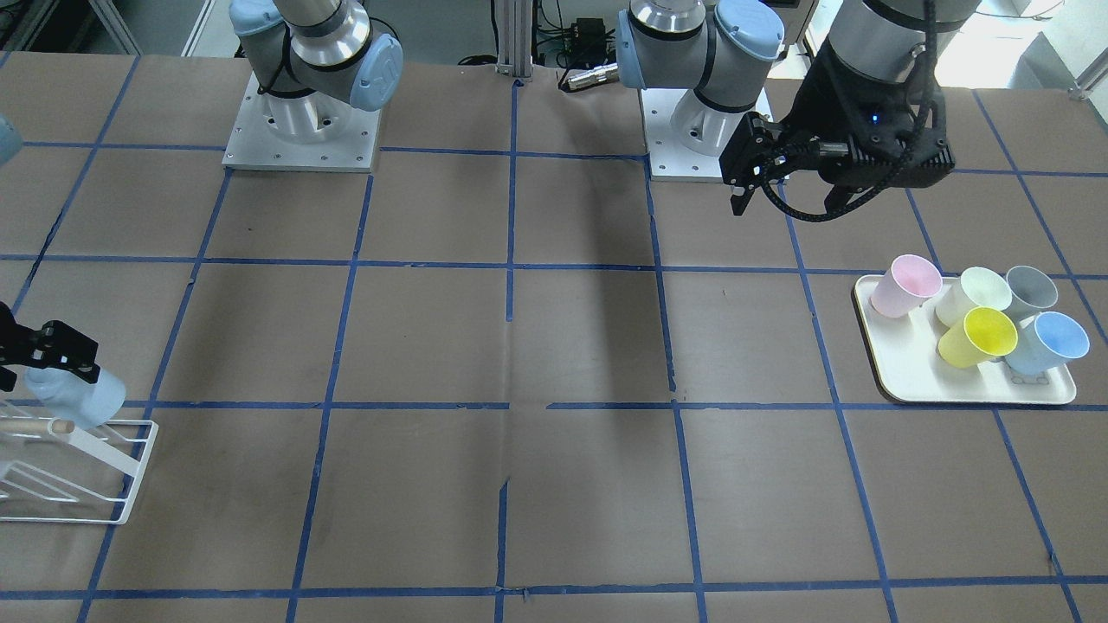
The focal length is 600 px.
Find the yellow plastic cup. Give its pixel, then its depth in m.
(985, 332), 0.891 m
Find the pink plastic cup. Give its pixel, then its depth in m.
(910, 279), 0.940 m
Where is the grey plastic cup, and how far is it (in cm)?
(1033, 292), 92.5 cm
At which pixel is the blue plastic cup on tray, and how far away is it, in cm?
(1044, 346), 86.1 cm
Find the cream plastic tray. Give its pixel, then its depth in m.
(907, 363), 0.910 m
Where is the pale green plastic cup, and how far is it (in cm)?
(982, 287), 92.3 cm
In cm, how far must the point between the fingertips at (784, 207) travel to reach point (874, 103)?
16.1
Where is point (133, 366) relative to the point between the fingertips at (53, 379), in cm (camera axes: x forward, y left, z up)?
16.8, 2.6, 0.1
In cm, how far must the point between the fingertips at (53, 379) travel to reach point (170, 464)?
17.4
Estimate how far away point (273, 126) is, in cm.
105.7
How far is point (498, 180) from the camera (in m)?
1.053
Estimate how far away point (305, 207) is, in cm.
101.3
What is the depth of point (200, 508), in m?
0.768
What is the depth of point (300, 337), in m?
0.893
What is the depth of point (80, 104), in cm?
110.4
